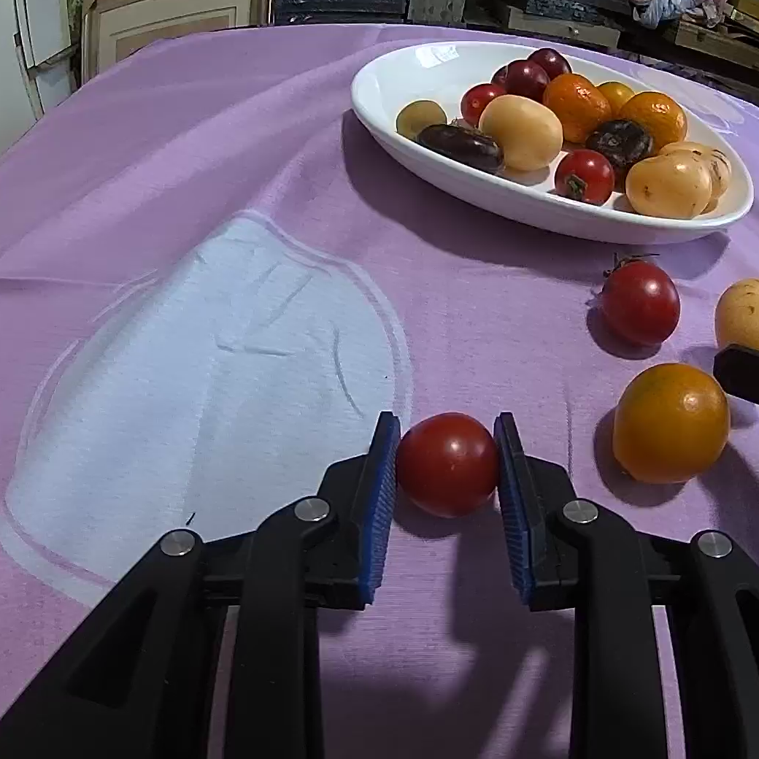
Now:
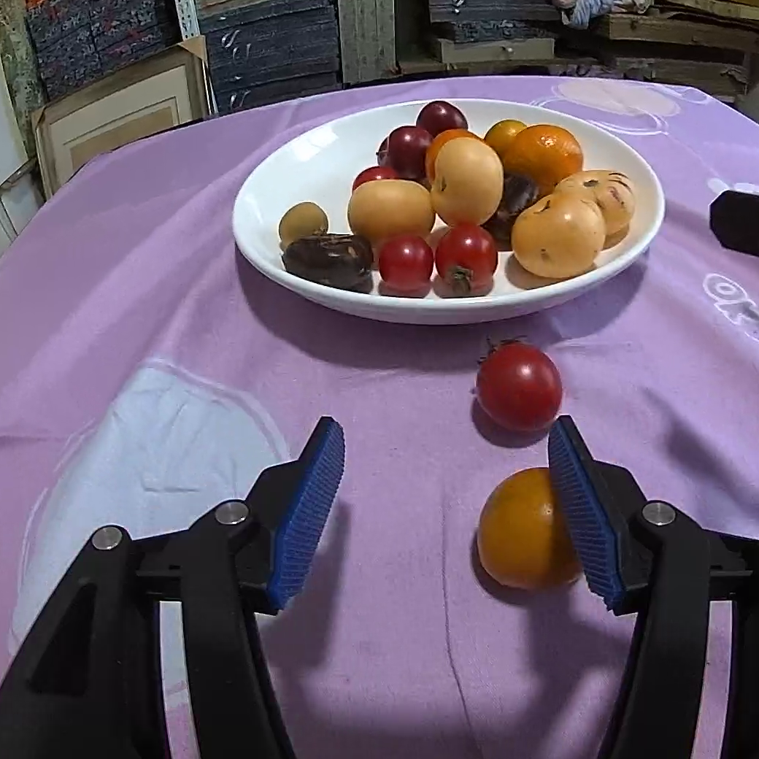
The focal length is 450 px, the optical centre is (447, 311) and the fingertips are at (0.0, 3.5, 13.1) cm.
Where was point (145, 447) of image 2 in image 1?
[228, 299]
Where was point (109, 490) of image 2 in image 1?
[176, 339]
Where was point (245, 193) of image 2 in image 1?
[368, 76]
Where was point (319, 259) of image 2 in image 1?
[460, 145]
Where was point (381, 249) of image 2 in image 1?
[509, 153]
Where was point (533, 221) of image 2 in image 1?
[650, 166]
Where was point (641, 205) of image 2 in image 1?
[734, 184]
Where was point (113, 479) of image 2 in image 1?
[183, 328]
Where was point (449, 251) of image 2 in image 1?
[570, 169]
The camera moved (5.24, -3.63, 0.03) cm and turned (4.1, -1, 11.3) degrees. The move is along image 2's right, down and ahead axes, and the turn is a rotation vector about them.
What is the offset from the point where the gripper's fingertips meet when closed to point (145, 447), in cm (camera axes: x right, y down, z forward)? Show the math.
Same point in image 1: (228, 299)
Lens distortion: too large to triangulate
Estimated depth ≈ 15.7 cm
Right of the camera ≈ -13.1 cm
Down from the camera ≈ 5.9 cm
Offset = (right, down, depth) - fingertips = (-13.1, 5.9, 15.7) - (0.0, 3.5, 13.1) = (-13.1, 2.4, 2.6) cm
If I closed now, would that point be between the fingertips? no
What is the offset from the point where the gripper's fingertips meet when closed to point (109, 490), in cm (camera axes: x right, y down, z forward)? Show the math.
Same point in image 1: (176, 339)
Lens distortion: too large to triangulate
Estimated depth ≈ 13.6 cm
Right of the camera ≈ -14.0 cm
Down from the camera ≈ 7.4 cm
Offset = (right, down, depth) - fingertips = (-14.0, 7.4, 13.6) - (0.0, 3.5, 13.1) = (-14.0, 3.9, 0.5) cm
If I closed now, would that point be between the fingertips? no
